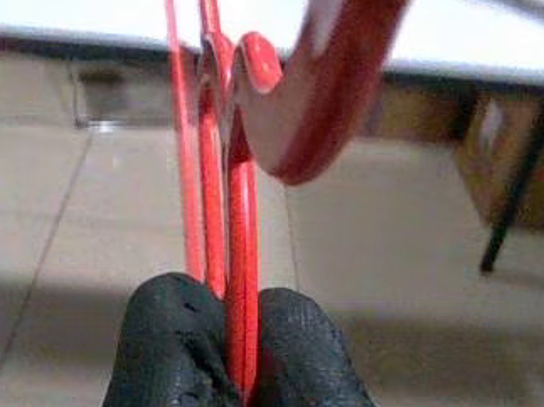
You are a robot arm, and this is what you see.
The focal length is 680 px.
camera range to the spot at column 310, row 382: 69 millimeters
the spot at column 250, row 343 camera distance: 73 millimeters
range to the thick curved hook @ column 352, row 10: 55 millimeters
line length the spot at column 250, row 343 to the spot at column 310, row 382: 8 millimeters
